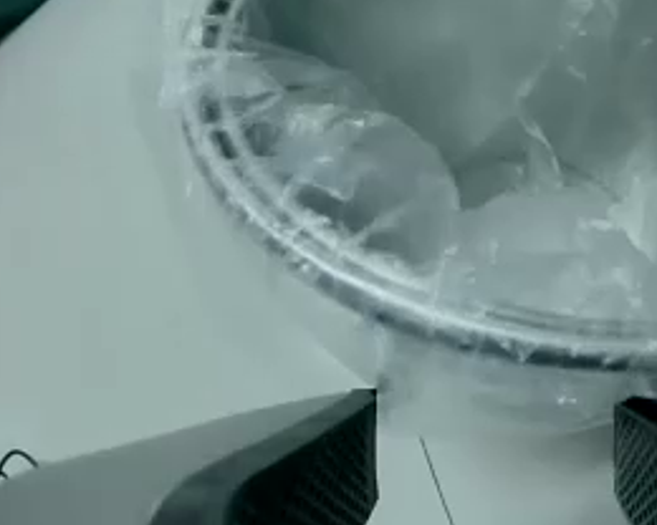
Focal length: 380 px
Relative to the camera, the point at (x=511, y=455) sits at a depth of 27.9 cm.
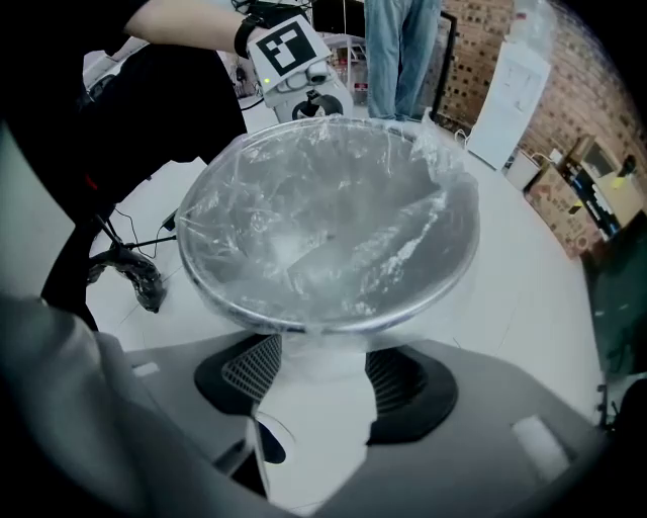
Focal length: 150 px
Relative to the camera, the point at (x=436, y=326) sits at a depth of 29.1 cm.
